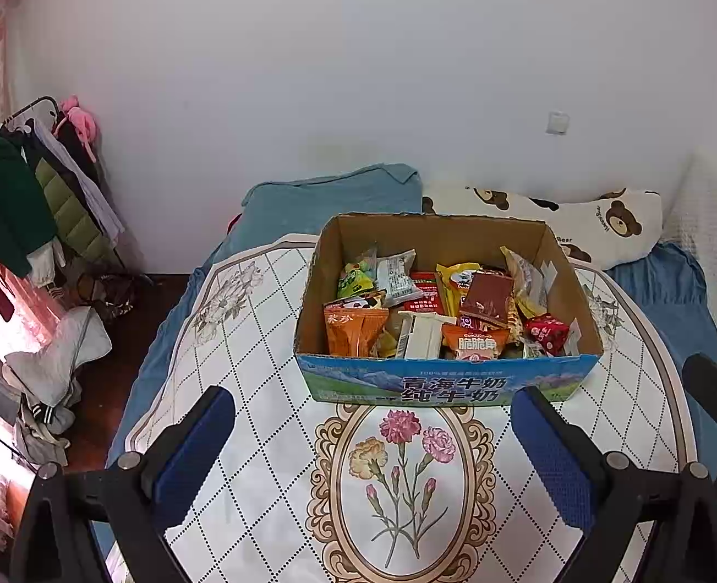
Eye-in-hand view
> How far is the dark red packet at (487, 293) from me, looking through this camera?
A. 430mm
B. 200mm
A. 430mm
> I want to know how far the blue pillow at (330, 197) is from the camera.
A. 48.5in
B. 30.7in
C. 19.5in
A. 48.5in
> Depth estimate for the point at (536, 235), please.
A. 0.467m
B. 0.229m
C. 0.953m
A. 0.467m
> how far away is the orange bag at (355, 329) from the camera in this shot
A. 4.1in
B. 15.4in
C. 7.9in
B. 15.4in
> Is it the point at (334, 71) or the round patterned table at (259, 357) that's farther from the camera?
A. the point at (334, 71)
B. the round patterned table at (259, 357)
A. the point at (334, 71)
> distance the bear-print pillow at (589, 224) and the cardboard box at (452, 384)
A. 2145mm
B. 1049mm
B. 1049mm
